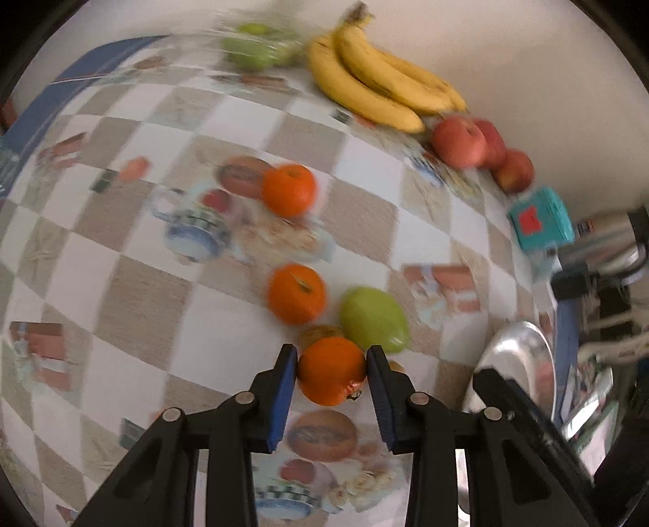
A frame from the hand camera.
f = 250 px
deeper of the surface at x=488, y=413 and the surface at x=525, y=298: the surface at x=525, y=298
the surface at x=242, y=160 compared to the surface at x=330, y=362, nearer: the surface at x=330, y=362
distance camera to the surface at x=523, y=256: 29.3 centimetres
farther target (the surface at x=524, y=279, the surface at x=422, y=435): the surface at x=524, y=279
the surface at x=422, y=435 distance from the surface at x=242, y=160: 21.4 centimetres
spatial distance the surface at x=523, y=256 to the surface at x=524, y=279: 4.1 centimetres
